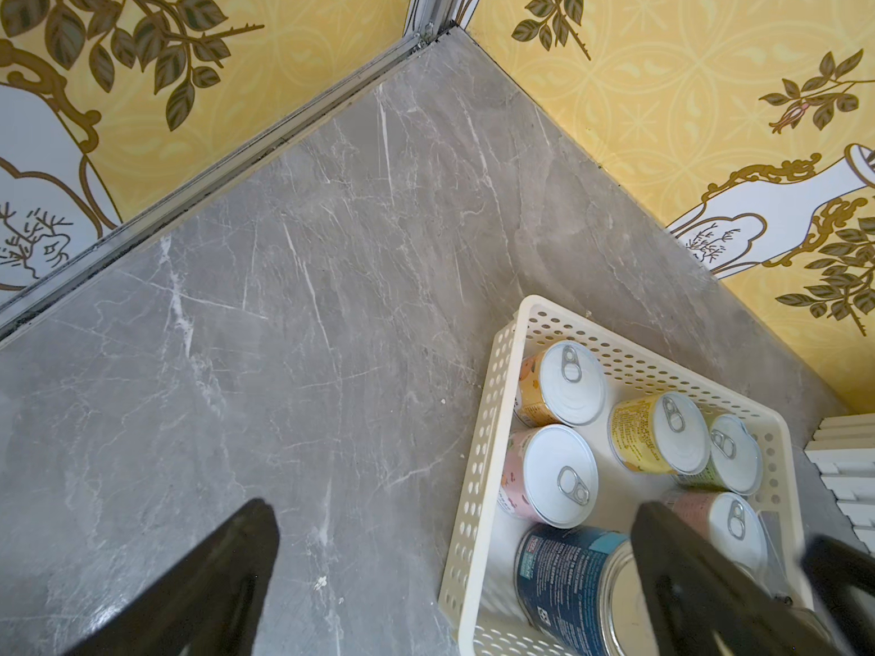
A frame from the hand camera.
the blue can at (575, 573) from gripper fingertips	23.5 centimeters.
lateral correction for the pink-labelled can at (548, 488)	Right.
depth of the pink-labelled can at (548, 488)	31.6 centimeters.
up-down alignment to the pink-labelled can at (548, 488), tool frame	Down by 18.1 centimeters.
